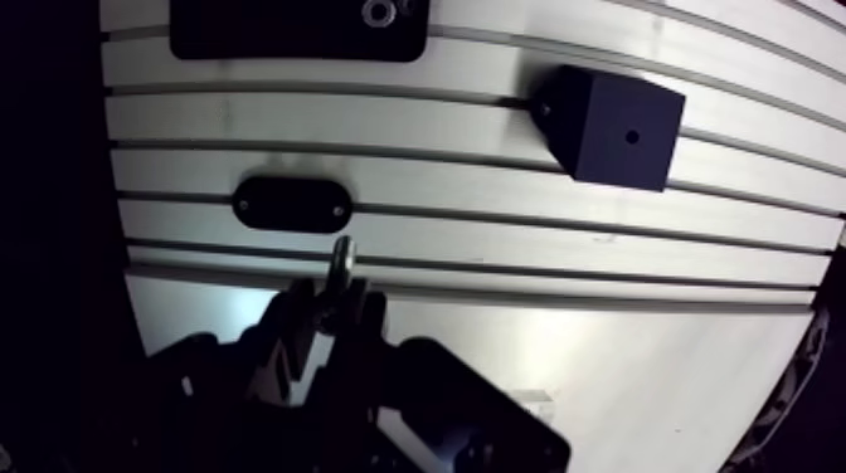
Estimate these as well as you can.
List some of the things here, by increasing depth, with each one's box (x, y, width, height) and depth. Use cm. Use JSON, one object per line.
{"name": "black box", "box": [530, 65, 155, 126], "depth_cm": 29.9}
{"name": "black rectangular plate", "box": [170, 0, 259, 62], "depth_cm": 32.8}
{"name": "black oval plate", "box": [232, 176, 120, 58], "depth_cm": 38.3}

